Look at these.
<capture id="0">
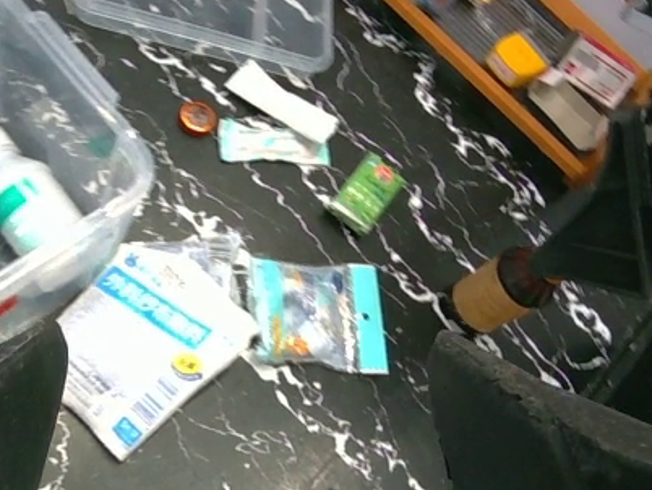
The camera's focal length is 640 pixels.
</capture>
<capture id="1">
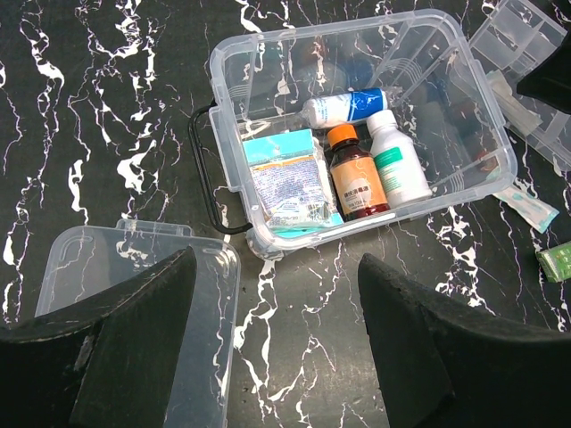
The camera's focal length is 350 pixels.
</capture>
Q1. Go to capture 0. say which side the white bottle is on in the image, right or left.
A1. left

